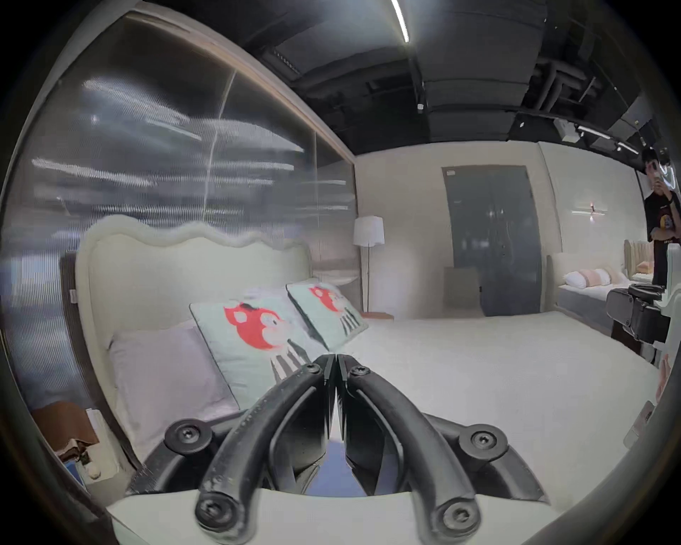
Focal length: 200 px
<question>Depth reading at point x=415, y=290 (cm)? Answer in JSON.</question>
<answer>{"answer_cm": 276.1}</answer>
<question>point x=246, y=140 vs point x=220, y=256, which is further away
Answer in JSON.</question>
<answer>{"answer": "point x=246, y=140"}</answer>
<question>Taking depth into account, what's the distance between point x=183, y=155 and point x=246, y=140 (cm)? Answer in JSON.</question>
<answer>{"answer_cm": 52.3}</answer>
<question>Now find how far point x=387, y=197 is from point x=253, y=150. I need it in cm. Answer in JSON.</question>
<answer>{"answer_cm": 217.5}</answer>
